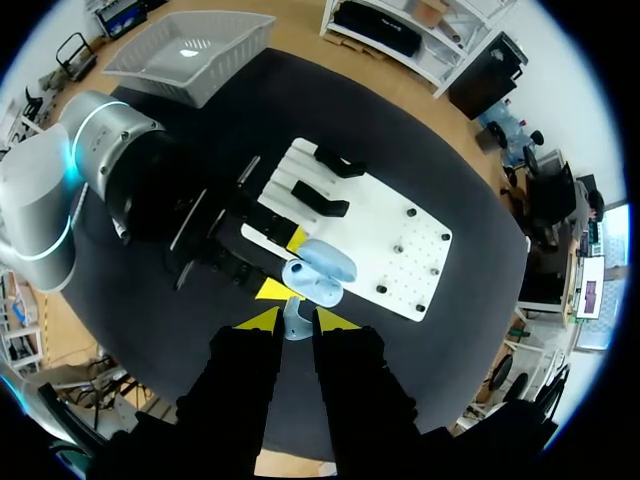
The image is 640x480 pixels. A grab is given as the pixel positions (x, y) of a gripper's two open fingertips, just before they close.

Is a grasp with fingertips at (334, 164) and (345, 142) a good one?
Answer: No

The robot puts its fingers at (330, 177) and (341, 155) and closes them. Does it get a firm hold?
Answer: Yes

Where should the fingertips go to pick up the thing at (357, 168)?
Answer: [[330, 178], [341, 155]]

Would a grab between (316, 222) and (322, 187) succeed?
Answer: Yes

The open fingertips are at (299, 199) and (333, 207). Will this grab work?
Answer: No

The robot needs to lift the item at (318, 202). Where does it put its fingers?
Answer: [[308, 218], [324, 189]]

